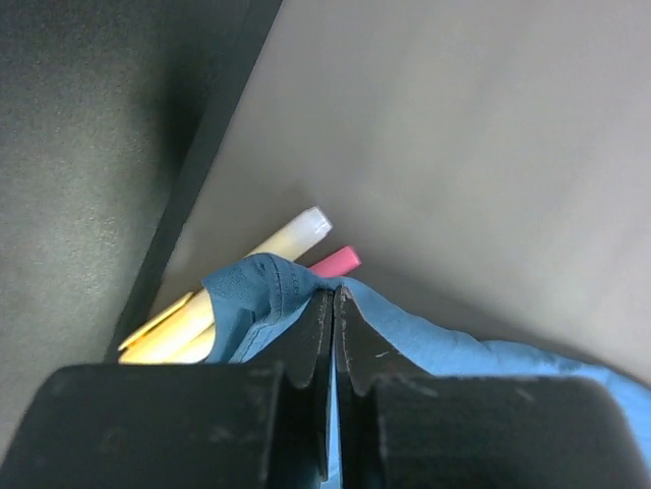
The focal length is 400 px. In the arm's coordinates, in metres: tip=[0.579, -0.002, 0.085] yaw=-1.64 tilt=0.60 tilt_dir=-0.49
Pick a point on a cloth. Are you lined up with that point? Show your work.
Cloth: pixel (260, 294)
Spot straight below the gripper: (304, 249)
Offset right in the picture ~ -0.026 m
Offset up in the picture ~ 0.003 m
Picture right, in the arm's axes = (cos(yaw), sin(yaw)) = (cos(-1.64), sin(-1.64)) = (-0.069, -0.998)
Picture up, in the arm's axes = (-sin(yaw), cos(yaw)) = (0.998, -0.069)
Move = offset right * picture right + offset up * picture up = -0.026 * (-0.069, -0.998) + 0.003 * (0.998, -0.069) = (0.005, 0.026) m
New position = tip + move = (0.579, -0.002) + (0.005, 0.026) = (0.584, 0.024) m
Distance to move = sqrt(0.005**2 + 0.026**2) = 0.026 m
Lined up (within 0.02 m)? 0.026 >= 0.02, so no
